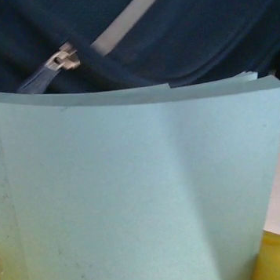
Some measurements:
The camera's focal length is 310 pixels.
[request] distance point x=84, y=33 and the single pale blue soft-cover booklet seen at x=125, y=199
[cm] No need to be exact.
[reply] Estimated: 12 centimetres.
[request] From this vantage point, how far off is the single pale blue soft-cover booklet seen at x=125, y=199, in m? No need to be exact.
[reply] That's 0.06 metres.
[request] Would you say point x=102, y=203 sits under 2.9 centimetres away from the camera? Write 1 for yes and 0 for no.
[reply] 0
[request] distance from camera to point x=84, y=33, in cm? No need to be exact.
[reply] About 16 centimetres from the camera.
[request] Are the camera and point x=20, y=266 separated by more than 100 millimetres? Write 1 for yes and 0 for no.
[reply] 0
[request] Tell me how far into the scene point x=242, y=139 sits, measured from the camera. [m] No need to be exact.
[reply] About 0.06 metres from the camera.
